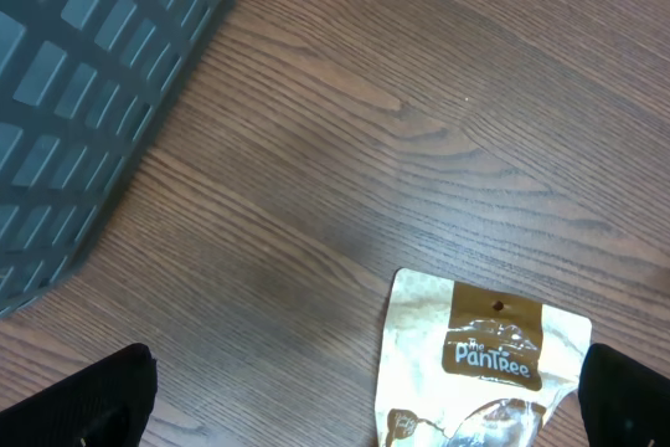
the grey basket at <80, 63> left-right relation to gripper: left
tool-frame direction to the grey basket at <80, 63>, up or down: up
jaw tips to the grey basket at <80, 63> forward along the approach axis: 11.5 cm
